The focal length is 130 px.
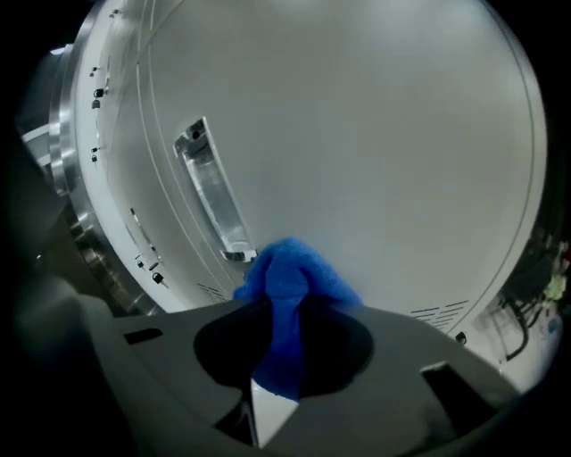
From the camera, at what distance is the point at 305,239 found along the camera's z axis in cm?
8.6

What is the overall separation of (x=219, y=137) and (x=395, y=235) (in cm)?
12.1

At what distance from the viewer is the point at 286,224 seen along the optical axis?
8.5 centimetres

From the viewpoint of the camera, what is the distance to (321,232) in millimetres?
80

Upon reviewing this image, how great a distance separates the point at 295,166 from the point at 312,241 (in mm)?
46

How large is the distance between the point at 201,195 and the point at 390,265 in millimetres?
150

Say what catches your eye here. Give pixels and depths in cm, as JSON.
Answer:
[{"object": "blue cloth", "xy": [294, 272], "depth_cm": 9.1}, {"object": "grey locker door", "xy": [375, 162], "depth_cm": 5.3}, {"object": "handle", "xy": [212, 197], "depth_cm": 9.7}]

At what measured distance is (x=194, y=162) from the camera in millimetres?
86

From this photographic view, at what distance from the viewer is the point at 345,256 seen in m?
0.083

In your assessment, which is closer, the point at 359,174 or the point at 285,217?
the point at 359,174

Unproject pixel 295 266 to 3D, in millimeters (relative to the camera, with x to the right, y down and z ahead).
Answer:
(6, 27, 90)

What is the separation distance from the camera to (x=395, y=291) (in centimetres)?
8.3

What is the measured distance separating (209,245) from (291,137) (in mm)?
126

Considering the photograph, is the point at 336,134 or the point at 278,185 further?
the point at 278,185

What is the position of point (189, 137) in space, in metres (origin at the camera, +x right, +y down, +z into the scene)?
(-0.072, -0.067, 0.077)

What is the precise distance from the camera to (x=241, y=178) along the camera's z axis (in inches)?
3.11

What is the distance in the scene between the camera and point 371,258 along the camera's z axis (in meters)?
0.078
